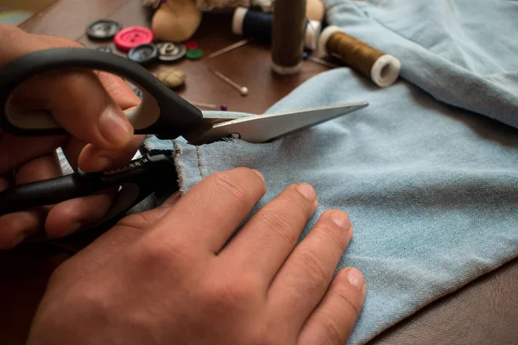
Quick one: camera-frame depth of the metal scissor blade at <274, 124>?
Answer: Somewhere near 28.8 centimeters.
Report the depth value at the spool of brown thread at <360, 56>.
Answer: 35.6 centimeters, roughly.
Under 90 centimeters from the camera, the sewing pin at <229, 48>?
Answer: Yes
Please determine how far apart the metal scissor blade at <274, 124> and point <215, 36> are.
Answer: About 15.7 centimeters.
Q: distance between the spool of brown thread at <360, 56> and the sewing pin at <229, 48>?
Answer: ~10.2 centimeters
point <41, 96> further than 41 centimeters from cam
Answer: No
